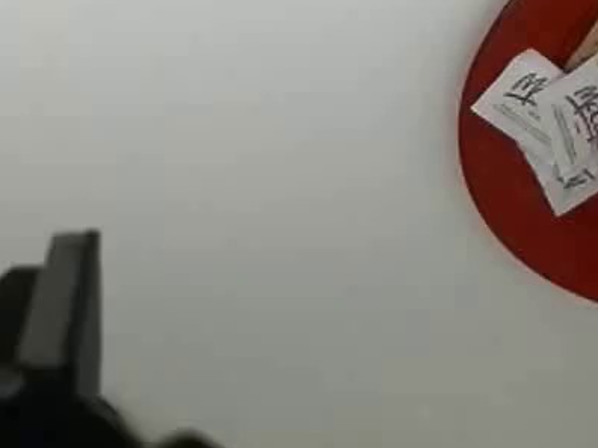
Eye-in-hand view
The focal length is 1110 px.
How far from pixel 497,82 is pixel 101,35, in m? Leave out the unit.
0.207
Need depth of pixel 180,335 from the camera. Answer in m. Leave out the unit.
0.725
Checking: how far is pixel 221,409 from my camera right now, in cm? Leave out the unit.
77.0
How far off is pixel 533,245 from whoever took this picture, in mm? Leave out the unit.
637
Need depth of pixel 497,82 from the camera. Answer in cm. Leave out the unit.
56.2
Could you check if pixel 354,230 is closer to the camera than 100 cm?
yes
